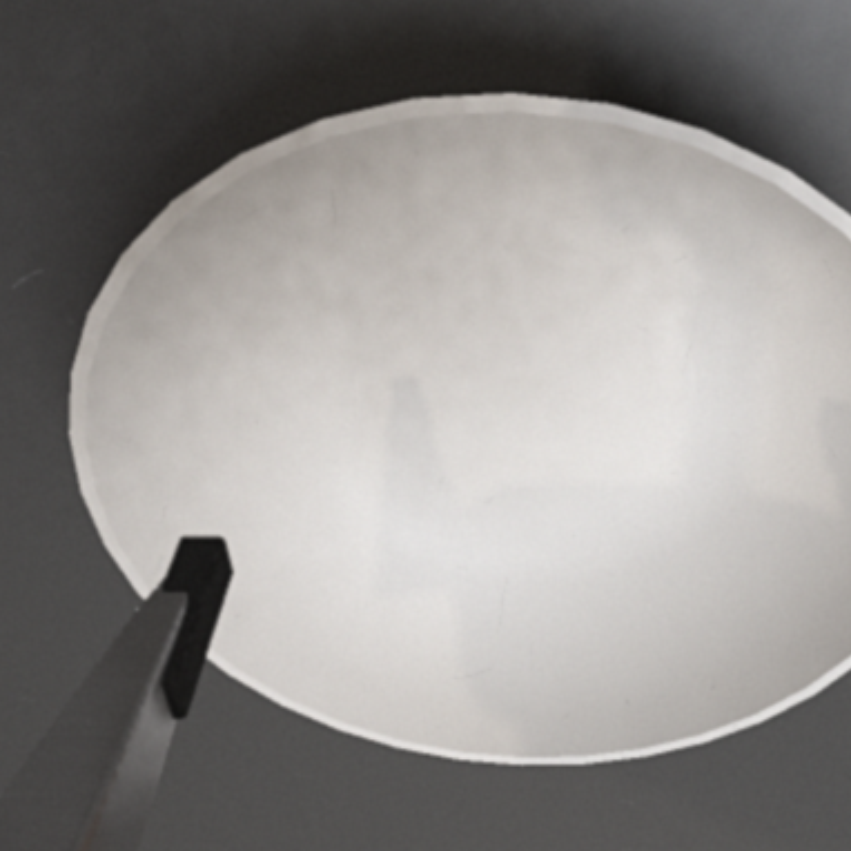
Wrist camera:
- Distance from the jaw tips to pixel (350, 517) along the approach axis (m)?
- 0.089 m
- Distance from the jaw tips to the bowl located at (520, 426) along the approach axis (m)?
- 0.094 m
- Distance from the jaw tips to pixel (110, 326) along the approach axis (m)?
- 0.061 m
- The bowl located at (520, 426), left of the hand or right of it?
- left
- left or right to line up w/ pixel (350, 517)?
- left
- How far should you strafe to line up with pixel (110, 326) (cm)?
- left 8.2 cm
